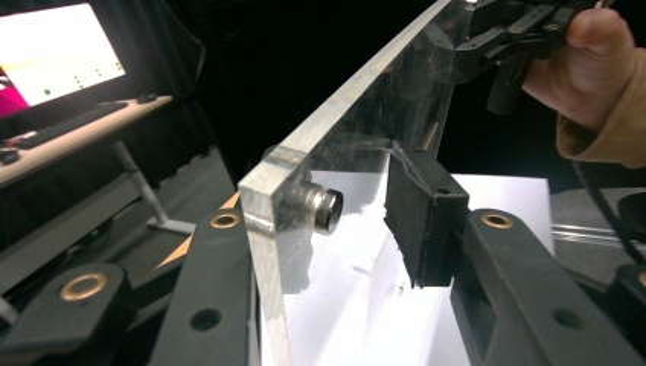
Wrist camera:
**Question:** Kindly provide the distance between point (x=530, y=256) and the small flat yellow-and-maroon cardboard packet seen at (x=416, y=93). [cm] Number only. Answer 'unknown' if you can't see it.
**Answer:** unknown

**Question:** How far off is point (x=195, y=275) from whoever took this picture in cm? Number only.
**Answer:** 6

